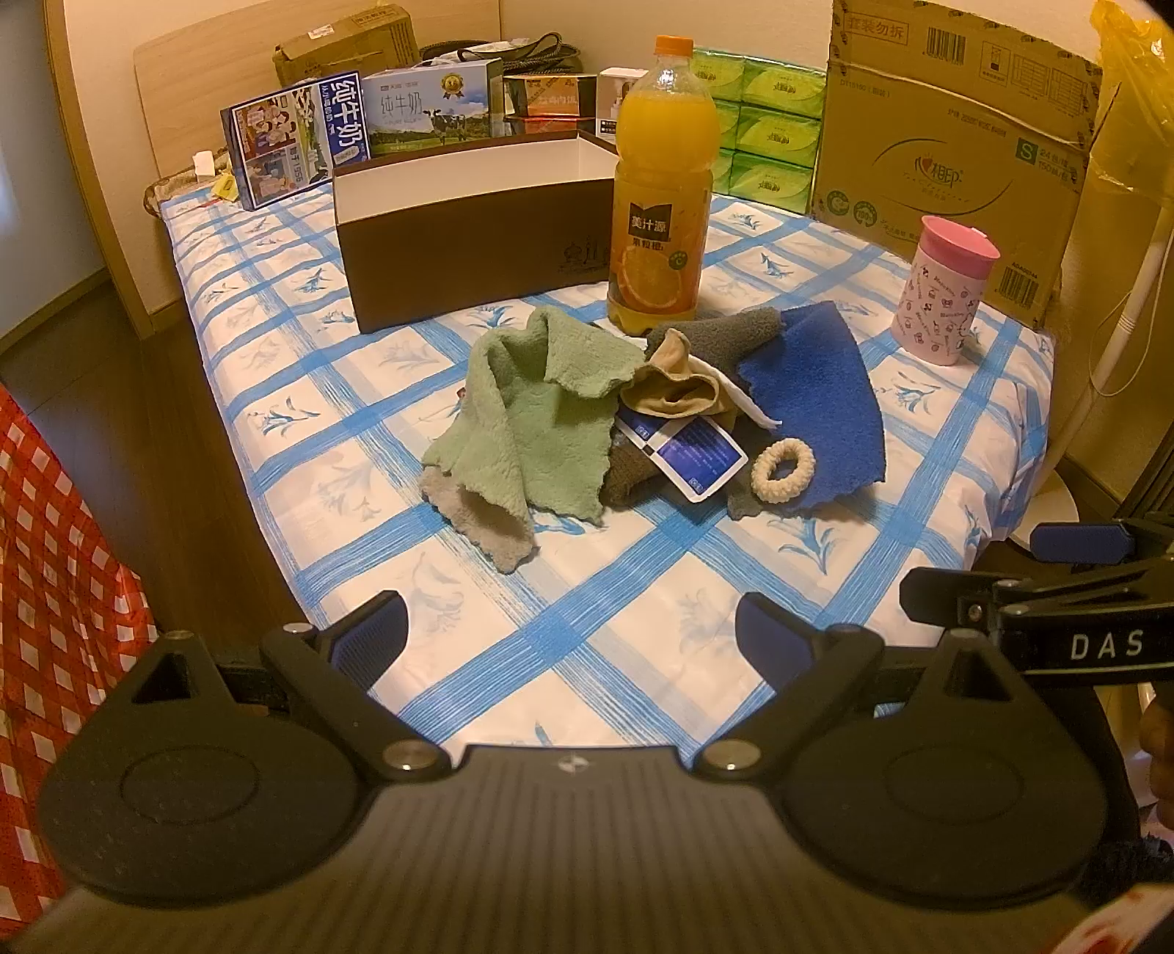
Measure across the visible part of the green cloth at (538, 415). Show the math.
True size ≈ 10.1 cm
Endpoints: (466, 383), (609, 447)
Size in pixels = √((609 - 466)² + (447 - 383)²) = 157 px
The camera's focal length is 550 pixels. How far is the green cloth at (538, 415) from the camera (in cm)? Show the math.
Depth = focal length · true size / size in pixels = 550 · 10.1 / 157 = 35.4 cm
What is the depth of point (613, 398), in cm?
36.0
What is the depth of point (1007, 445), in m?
0.39
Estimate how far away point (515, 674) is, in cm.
27.5
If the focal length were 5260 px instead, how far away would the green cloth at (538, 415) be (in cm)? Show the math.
Depth = focal length · true size / size in pixels = 5260 · 10.1 / 157 = 338.4 cm
